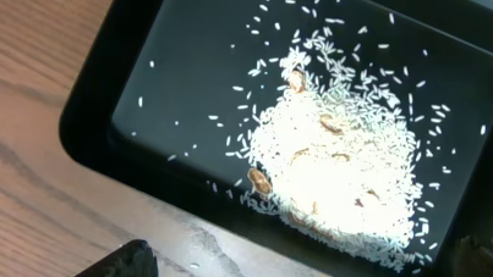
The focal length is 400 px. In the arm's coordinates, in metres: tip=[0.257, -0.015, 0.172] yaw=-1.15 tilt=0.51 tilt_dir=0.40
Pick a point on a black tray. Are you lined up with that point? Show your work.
Black tray: at (120, 138)
Spot straight below the gripper: (296, 182)
Error right in the picture ≈ -0.125 m
Error up in the picture ≈ 0.030 m
Picture right, in the arm's axes = (cos(yaw), sin(yaw)) = (cos(-1.15), sin(-1.15)) = (0.408, -0.913)
Picture up, in the arm's axes = (-sin(yaw), cos(yaw)) = (0.913, 0.408)
Move = error right * picture right + error up * picture up = -0.125 * (0.408, -0.913) + 0.030 * (0.913, 0.408) = (-0.024, 0.126) m
Target = tip + move = (0.257, -0.015) + (-0.024, 0.126) = (0.233, 0.111) m
Distance to move = sqrt((-0.024)^2 + 0.126^2) = 0.128 m
Lined up (within 0.02 m)? 0.128 >= 0.02, so no
